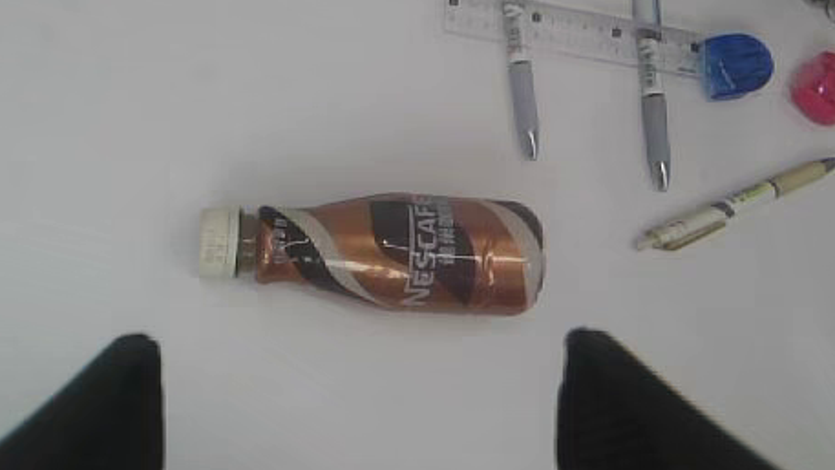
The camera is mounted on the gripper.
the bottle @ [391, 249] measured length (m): 0.160
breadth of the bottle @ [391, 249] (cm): 5.0
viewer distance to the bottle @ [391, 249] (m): 0.414
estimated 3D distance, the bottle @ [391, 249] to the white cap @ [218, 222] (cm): 8.1
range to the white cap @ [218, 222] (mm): 414
